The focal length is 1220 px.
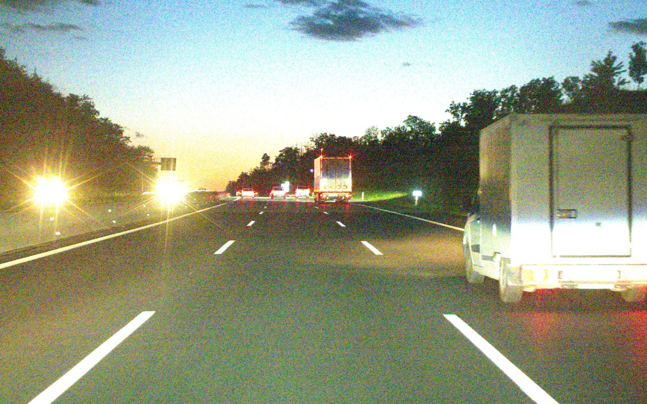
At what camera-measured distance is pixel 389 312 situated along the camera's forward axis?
47.2 feet

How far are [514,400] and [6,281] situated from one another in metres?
11.4

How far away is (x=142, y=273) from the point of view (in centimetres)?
1976

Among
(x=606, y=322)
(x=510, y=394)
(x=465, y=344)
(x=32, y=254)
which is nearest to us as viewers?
(x=510, y=394)

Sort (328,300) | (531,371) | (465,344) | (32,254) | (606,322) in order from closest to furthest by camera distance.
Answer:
(531,371) → (465,344) → (606,322) → (328,300) → (32,254)

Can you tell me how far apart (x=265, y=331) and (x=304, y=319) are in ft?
3.40

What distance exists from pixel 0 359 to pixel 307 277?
368 inches

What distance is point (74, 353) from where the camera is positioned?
35.0ft

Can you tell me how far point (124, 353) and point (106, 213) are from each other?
30.3 metres

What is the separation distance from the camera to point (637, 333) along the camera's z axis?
1257cm

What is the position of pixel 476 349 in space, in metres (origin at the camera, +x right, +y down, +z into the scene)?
(1.39, 1.34, 11.17)

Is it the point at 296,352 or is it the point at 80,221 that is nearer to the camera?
the point at 296,352

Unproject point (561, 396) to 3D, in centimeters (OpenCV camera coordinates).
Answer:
(171, 139, 878)

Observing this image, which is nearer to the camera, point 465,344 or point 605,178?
point 465,344

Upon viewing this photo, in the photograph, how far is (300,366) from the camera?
9954mm

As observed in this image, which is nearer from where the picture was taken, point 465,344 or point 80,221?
point 465,344

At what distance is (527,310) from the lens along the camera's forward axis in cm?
1440

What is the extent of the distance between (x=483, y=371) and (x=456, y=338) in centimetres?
214

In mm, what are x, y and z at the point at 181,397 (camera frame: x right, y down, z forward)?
(-1003, 1368, 8597)

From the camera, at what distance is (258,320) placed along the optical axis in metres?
13.4

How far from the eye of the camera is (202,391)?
886 centimetres

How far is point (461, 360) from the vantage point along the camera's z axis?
34.2 ft

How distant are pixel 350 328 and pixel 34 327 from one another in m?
3.32
